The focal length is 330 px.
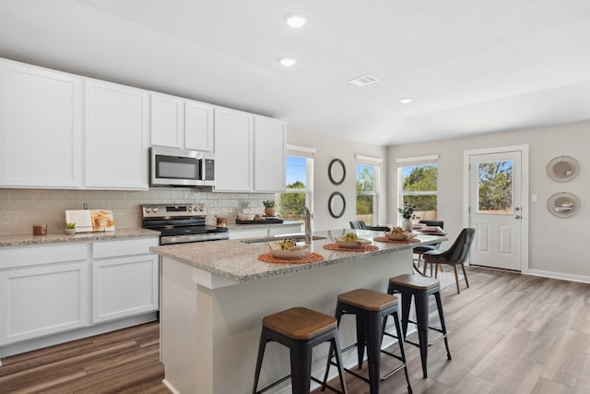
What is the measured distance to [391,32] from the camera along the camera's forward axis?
2.73m

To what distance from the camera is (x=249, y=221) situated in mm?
4387

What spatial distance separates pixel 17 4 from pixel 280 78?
93.3 inches

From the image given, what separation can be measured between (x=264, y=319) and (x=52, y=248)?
2060mm

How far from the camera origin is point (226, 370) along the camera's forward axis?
177 cm

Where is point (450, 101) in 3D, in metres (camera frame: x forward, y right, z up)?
(4.75, 2.21, 1.36)

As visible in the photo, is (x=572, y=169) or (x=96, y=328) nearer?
(x=96, y=328)

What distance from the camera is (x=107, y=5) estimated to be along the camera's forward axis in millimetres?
2387

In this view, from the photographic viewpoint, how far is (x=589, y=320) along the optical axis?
3.38 m

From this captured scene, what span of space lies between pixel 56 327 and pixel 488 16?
416 centimetres

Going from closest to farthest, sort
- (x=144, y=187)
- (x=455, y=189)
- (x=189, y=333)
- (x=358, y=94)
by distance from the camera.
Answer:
(x=189, y=333) < (x=144, y=187) < (x=358, y=94) < (x=455, y=189)

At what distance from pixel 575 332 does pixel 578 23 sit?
8.82ft

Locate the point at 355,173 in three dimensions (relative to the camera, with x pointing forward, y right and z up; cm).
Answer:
(633, 114, 45)

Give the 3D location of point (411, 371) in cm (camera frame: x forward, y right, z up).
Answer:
(241, 84, -125)

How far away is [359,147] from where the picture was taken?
6430 mm

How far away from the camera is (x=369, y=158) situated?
6617 mm

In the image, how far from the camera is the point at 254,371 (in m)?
1.89

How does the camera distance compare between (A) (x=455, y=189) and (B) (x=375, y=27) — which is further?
(A) (x=455, y=189)

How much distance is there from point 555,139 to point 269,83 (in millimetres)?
4481

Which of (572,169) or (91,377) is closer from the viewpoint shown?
(91,377)

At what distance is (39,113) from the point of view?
9.32 feet

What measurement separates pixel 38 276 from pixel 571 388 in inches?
155

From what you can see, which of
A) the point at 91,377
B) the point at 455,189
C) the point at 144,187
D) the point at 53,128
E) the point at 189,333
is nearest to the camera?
the point at 189,333
